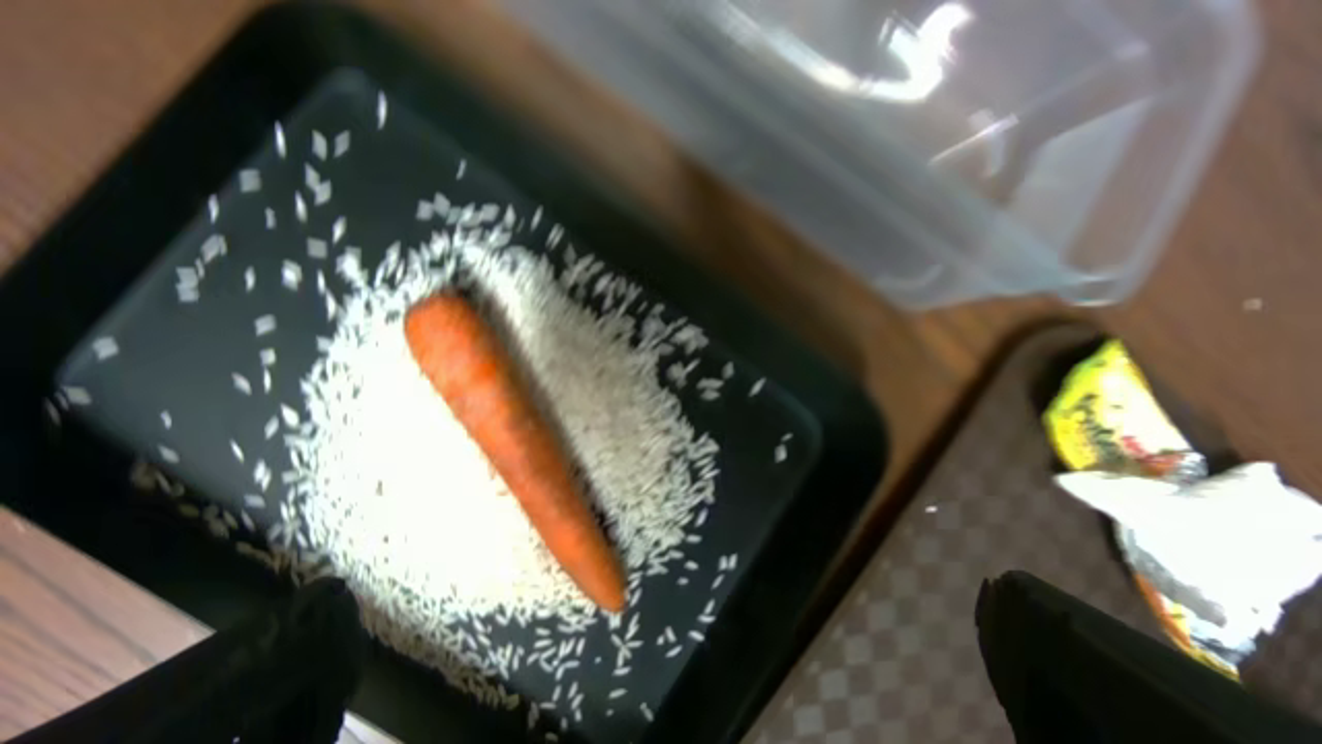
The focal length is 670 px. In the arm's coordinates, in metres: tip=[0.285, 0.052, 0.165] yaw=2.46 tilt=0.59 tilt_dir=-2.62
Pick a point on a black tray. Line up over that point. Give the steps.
Black tray: at (75, 288)
Where the gripper would land: (563, 505)
Error right in the image: about -0.160 m
Error up in the image: about 0.070 m
Image right, in the arm's axes = (cos(yaw), sin(yaw)) = (cos(2.46), sin(2.46)) = (-0.777, 0.630)
Image up, in the arm's axes = (-sin(yaw), cos(yaw)) = (-0.630, -0.777)
Move = error right * image right + error up * image up = -0.160 * (-0.777, 0.630) + 0.070 * (-0.630, -0.777) = (0.080, -0.155) m
Target = tip + move = (0.285, 0.052) + (0.080, -0.155) = (0.365, -0.103) m
Length of the move = sqrt(0.080^2 + (-0.155)^2) = 0.174 m
Lined up before moving (within 0.02 m)? 0.174 >= 0.02, so no
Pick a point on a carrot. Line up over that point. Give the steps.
Carrot: at (465, 362)
Where the gripper would land: (563, 505)
Error right in the image: about -0.035 m
Error up in the image: about 0.050 m
Image right, in the arm's axes = (cos(yaw), sin(yaw)) = (cos(2.46), sin(2.46)) = (-0.777, 0.630)
Image up, in the arm's axes = (-sin(yaw), cos(yaw)) = (-0.630, -0.777)
Move = error right * image right + error up * image up = -0.035 * (-0.777, 0.630) + 0.050 * (-0.630, -0.777) = (-0.004, -0.061) m
Target = tip + move = (0.285, 0.052) + (-0.004, -0.061) = (0.281, -0.009) m
Length of the move = sqrt((-0.004)^2 + (-0.061)^2) = 0.061 m
Lined up before moving (within 0.02 m)? 0.061 >= 0.02, so no
